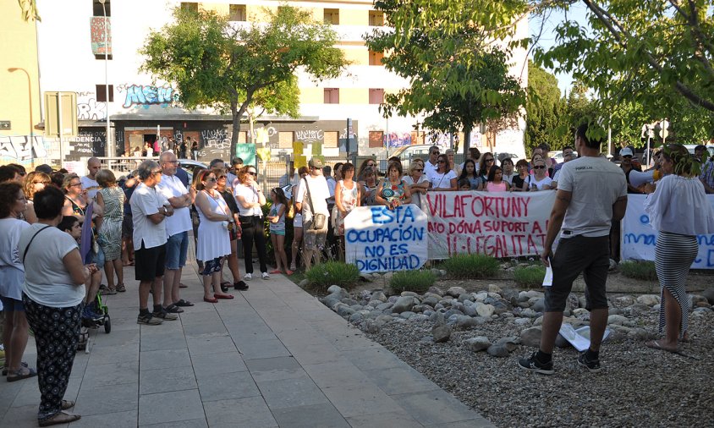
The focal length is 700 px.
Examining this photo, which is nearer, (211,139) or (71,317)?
(71,317)

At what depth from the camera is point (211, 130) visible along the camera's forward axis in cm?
5453

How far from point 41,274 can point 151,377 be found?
5.14 ft

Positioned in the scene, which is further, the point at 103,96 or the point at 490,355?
the point at 103,96

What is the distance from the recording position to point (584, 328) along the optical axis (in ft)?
22.8

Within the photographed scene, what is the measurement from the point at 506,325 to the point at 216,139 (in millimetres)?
48762

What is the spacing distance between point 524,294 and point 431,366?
322 cm

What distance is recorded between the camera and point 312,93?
5584 cm

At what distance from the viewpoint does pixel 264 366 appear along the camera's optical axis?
21.7 ft

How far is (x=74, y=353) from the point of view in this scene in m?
5.42

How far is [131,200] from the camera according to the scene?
8352 mm

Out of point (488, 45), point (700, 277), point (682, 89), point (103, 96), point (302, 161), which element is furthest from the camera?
point (103, 96)

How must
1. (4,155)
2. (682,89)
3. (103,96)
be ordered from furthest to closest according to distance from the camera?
(103,96), (4,155), (682,89)

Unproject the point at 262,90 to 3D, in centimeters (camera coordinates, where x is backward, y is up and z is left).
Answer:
(-4450, 789, 600)

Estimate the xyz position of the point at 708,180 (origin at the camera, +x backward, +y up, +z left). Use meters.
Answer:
(-11.77, 0.56, -5.92)

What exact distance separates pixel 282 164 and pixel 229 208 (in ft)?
41.0

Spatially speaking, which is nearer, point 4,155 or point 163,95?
point 4,155

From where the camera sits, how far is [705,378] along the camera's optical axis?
19.2 ft

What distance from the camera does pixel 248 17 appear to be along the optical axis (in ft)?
155

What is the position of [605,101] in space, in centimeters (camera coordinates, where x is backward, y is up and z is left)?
(-505, 81, -179)

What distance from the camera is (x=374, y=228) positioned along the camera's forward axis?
11.9m

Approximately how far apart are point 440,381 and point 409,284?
161 inches

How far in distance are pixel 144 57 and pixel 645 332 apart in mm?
48847
